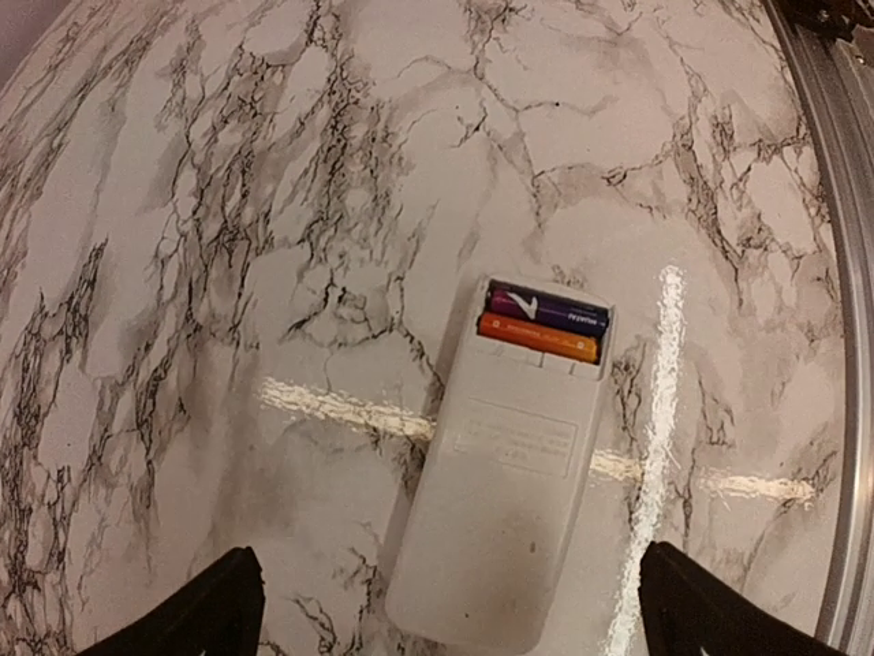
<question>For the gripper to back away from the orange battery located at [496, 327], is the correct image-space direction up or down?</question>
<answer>down</answer>
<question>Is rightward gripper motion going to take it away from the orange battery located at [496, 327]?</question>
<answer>no</answer>
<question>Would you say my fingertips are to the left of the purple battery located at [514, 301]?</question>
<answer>yes</answer>
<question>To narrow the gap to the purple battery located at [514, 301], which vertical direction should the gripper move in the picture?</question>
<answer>up</answer>
